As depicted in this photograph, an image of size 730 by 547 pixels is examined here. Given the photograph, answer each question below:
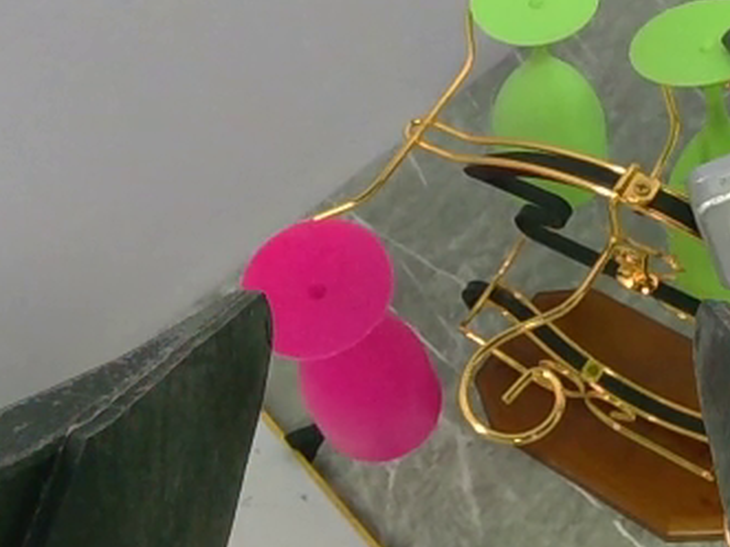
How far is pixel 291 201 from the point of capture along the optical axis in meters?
0.786

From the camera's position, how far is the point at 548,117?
1.761 feet

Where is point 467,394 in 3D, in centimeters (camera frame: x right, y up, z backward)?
(7.8, -9.1, -65.6)

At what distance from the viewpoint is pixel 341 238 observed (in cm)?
43.5

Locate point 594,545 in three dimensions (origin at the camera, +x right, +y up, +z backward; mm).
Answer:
(156, -185, -583)

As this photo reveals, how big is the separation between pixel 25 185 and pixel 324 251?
284 mm

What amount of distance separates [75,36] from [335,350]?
302mm

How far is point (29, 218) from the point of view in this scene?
638 mm

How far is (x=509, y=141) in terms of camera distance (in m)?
0.430

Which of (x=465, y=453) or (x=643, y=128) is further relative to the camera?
(x=643, y=128)

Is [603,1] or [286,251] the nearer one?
[286,251]

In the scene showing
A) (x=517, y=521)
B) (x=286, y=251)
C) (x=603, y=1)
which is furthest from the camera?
(x=603, y=1)

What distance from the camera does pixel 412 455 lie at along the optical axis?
25.77 inches

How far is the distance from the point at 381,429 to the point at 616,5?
549 mm

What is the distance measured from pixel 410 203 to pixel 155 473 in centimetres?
68.4

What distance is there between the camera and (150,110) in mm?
640

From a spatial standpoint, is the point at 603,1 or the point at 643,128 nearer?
the point at 643,128

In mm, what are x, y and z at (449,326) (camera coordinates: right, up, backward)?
(70, -42, -703)

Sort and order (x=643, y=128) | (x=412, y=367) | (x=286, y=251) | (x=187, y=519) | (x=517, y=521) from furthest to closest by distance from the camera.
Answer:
(x=643, y=128)
(x=517, y=521)
(x=412, y=367)
(x=286, y=251)
(x=187, y=519)

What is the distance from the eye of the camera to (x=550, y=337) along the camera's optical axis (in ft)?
1.997

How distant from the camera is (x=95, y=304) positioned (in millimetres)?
723

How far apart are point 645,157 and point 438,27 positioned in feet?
0.721

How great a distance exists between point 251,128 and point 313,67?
0.071 m
